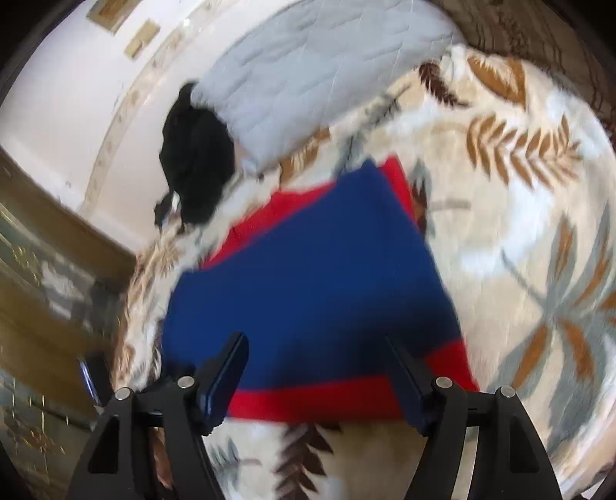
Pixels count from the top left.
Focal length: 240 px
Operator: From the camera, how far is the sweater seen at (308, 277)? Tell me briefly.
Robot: Around 21.1 centimetres.
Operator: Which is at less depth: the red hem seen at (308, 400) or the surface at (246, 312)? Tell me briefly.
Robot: The red hem seen at (308, 400) is in front.
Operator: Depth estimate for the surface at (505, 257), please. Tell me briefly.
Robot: Estimated at 12.5 centimetres.
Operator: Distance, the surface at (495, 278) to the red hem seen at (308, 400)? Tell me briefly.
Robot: About 15.6 centimetres apart.
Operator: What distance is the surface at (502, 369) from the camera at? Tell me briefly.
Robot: Roughly 9.7 centimetres.
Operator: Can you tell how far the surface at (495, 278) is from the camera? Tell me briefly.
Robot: About 12.5 centimetres from the camera.
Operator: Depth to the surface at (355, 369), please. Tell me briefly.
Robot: I'd estimate 14.4 centimetres.
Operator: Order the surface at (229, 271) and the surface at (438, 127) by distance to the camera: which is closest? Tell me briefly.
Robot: Should be the surface at (438, 127).
